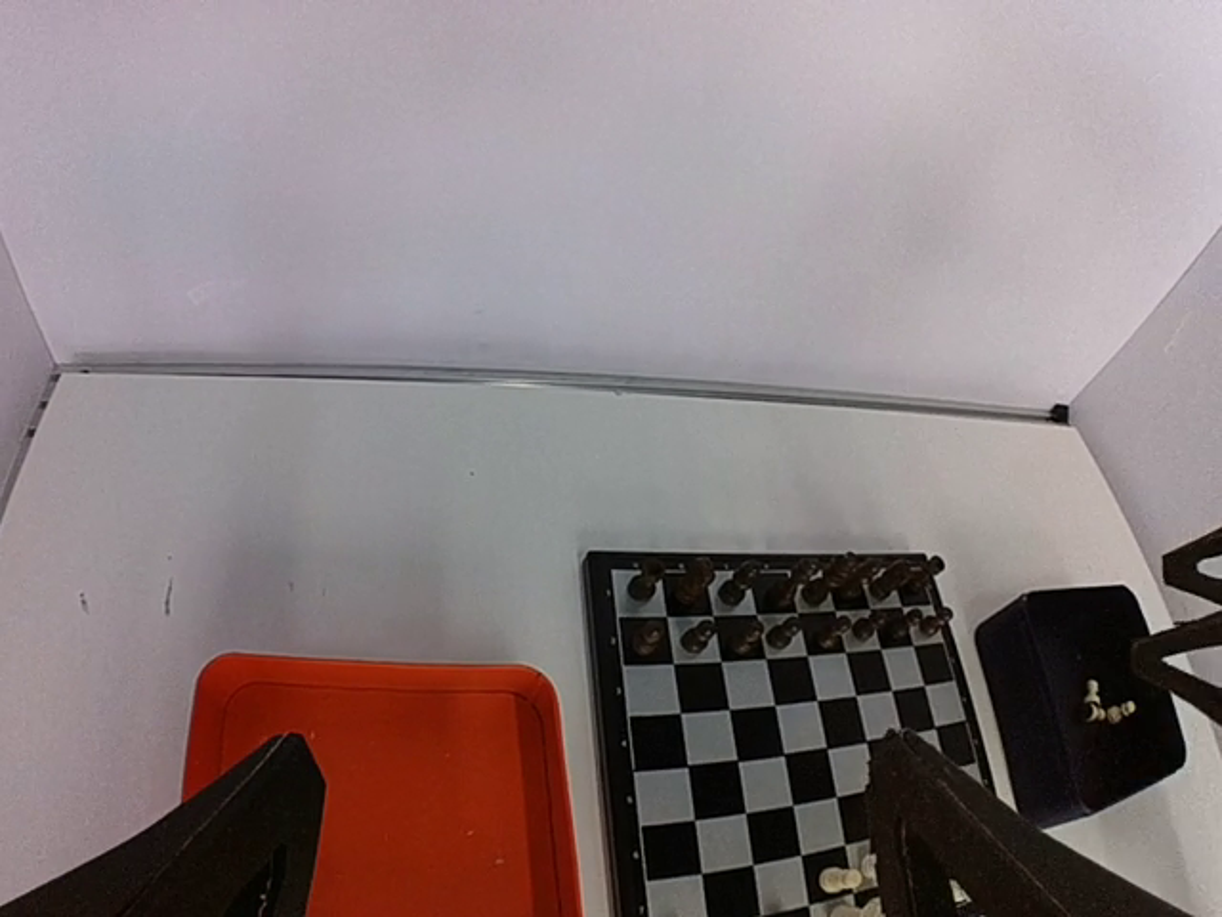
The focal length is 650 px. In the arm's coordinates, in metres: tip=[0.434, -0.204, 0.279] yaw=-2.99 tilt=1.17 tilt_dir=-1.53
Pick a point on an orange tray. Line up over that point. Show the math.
Orange tray: pixel (447, 816)
Where the gripper would land: (459, 868)
Error right in the image ≈ -0.009 m
Error up in the image ≈ 0.029 m
Image right, in the arm's axes = (cos(yaw), sin(yaw)) = (cos(-2.99), sin(-2.99)) = (-0.989, -0.151)
Image up, in the arm's axes = (-sin(yaw), cos(yaw)) = (0.151, -0.989)
Move = error right · image right + error up · image up = -0.009 · (-0.989, -0.151) + 0.029 · (0.151, -0.989) = (0.013, -0.027) m
Goal = tip + move = (0.434, -0.204) + (0.013, -0.027) = (0.447, -0.231) m
Length of the move = √(0.013² + (-0.027)²) = 0.030 m
Lined up before the move (within 0.02 m)? 0.030 ≥ 0.02, so no
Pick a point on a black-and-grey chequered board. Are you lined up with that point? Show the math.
Black-and-grey chequered board: pixel (736, 755)
Where the gripper would land: (459, 868)
Error right in the image ≈ 0.153 m
Error up in the image ≈ 0.071 m
Image right, in the arm's axes = (cos(yaw), sin(yaw)) = (cos(-2.99), sin(-2.99)) = (-0.989, -0.151)
Image up, in the arm's axes = (-sin(yaw), cos(yaw)) = (0.151, -0.989)
Move = error right · image right + error up · image up = 0.153 · (-0.989, -0.151) + 0.071 · (0.151, -0.989) = (-0.141, -0.093) m
Goal = tip + move = (0.434, -0.204) + (-0.141, -0.093) = (0.293, -0.297) m
Length of the move = √((-0.141)² + (-0.093)²) = 0.169 m
Lined up (within 0.02 m)? 0.169 ≥ 0.02, so no
